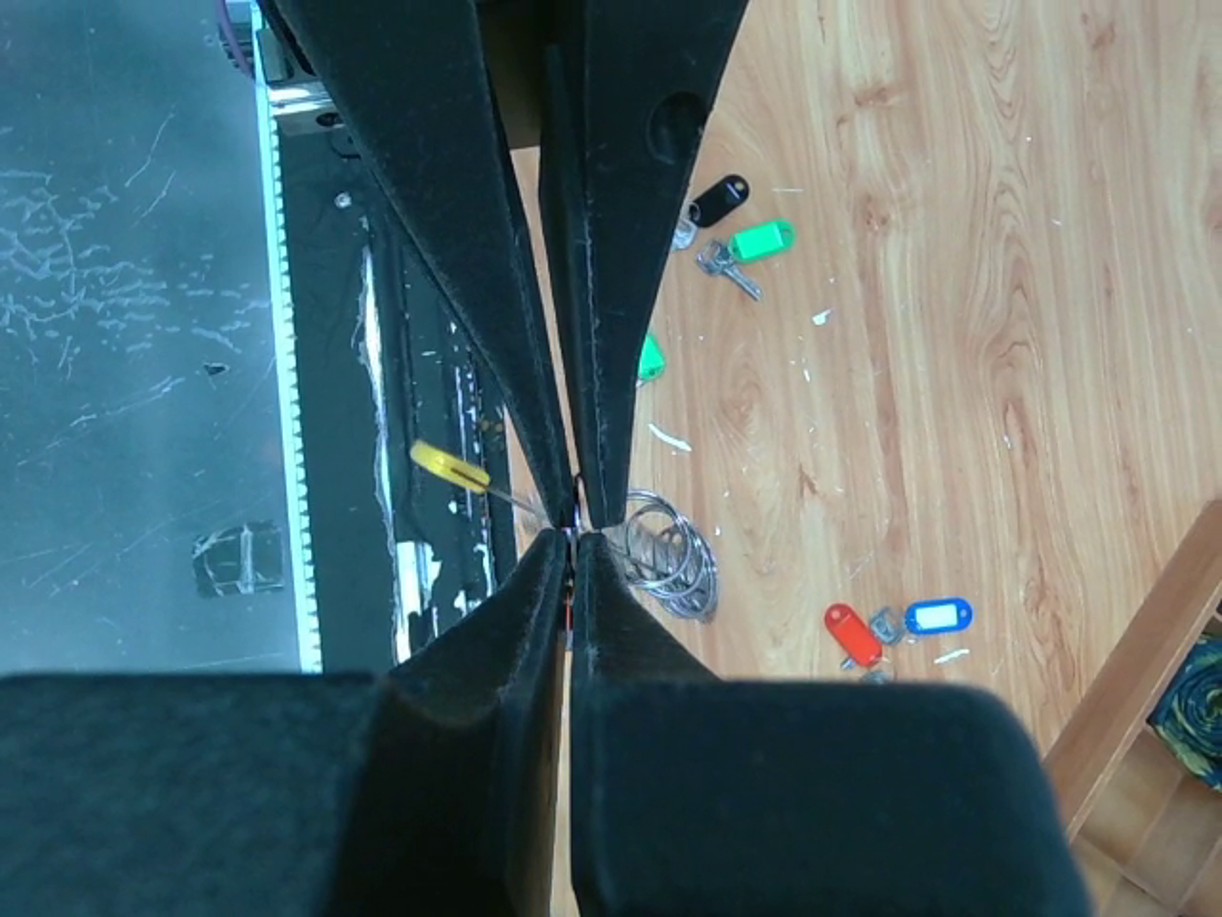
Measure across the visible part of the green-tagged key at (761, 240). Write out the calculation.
True size ~ 4.7 cm
Edge pixels: (730, 250), (792, 232)
Apparent size = sqrt((792 - 730)**2 + (250 - 232)**2) = 65 px
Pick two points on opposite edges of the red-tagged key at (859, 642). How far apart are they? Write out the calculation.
True size ~ 4.9 cm
Edge pixels: (830, 606), (876, 663)
Apparent size = sqrt((876 - 830)**2 + (663 - 606)**2) = 73 px
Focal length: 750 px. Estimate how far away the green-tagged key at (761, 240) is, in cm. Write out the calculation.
Distance = focal length * true size / apparent size = 750 * 4.7 / 65 = 54.2 cm
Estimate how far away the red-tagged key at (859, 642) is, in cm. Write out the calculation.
Distance = focal length * true size / apparent size = 750 * 4.9 / 73 = 50.3 cm
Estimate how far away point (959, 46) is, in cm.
53.8
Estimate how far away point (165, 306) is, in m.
0.491
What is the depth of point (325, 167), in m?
0.501
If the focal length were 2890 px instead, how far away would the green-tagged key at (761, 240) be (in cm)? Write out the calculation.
Distance = focal length * true size / apparent size = 2890 * 4.7 / 65 = 209.0 cm
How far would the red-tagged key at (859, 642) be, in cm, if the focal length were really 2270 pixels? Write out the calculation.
Distance = focal length * true size / apparent size = 2270 * 4.9 / 73 = 152.4 cm
